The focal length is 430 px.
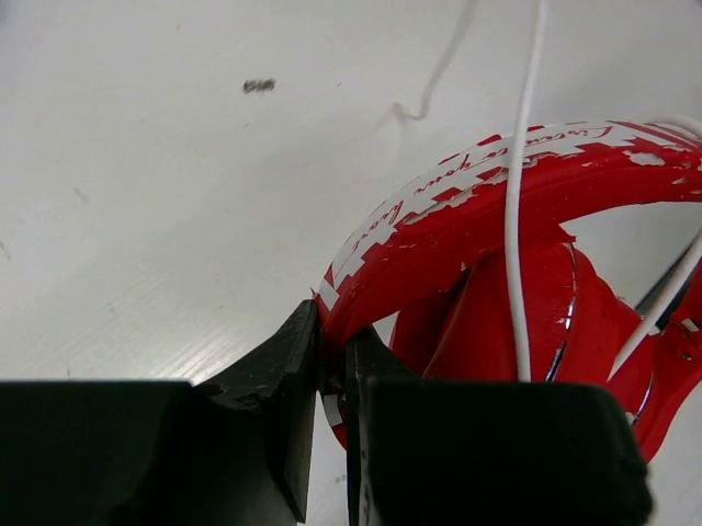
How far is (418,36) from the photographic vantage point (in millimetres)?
438

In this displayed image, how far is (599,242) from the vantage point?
429 mm

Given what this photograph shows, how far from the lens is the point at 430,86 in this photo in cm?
42.7

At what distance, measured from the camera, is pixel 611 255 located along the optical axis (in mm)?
428

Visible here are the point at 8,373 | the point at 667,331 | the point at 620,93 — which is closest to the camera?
the point at 667,331

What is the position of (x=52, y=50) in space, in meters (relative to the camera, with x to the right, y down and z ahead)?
(-0.247, -0.178, 0.352)

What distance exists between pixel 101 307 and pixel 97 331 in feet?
0.058

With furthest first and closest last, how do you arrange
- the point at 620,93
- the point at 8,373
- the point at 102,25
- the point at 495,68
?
the point at 620,93 > the point at 495,68 > the point at 102,25 > the point at 8,373

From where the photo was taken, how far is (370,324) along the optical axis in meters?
0.124

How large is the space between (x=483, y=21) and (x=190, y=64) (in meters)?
0.310

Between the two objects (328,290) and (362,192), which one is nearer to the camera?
(328,290)

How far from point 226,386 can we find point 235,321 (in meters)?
0.269

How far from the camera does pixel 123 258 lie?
1.073 feet

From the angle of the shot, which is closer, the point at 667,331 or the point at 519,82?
the point at 667,331

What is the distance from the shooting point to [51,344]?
0.993 ft

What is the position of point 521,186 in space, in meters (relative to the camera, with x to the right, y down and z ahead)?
(0.039, -0.018, 0.097)

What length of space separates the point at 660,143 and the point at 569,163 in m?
0.022

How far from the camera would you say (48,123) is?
1.107 feet

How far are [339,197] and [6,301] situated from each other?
0.857 ft

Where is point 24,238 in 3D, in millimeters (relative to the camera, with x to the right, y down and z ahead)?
(-241, -21, 315)

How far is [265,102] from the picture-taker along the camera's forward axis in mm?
384

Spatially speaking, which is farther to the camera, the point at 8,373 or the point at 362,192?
the point at 362,192

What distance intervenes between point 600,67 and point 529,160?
0.501 m
